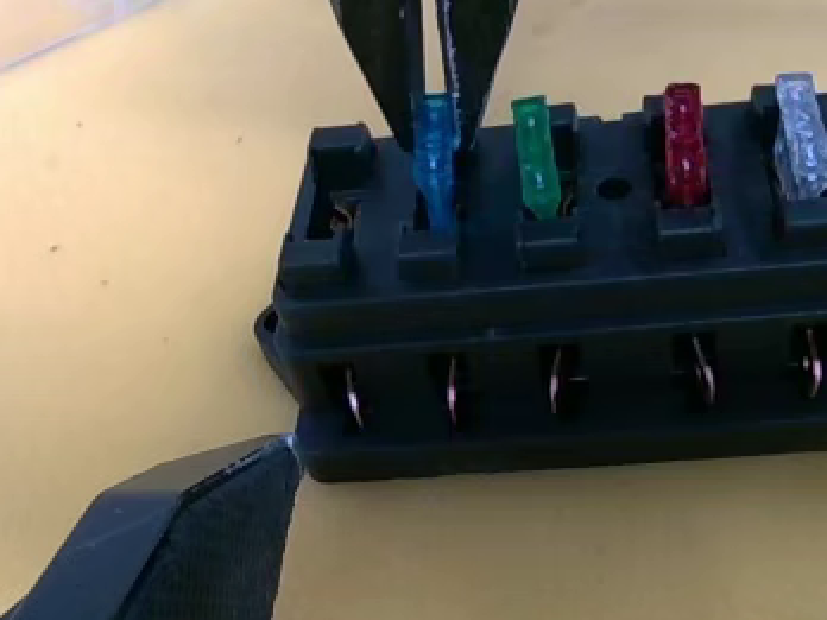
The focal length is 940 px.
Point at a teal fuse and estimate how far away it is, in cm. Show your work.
Pixel: (438, 157)
Edge pixels: (436, 93), (436, 231)
Size in the image = 231 − 93 = 138 px
True size ≈ 1.9 cm
Depth = focal length × true size ÷ size in the image = 940 × 1.9 ÷ 138 = 12.9 cm
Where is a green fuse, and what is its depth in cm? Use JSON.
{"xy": [535, 157], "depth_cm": 12.1}
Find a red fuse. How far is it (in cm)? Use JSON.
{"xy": [683, 143], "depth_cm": 12.1}
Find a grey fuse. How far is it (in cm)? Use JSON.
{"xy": [799, 129], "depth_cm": 12.0}
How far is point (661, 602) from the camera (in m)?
0.120
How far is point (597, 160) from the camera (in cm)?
13.0
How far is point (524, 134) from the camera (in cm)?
12.3
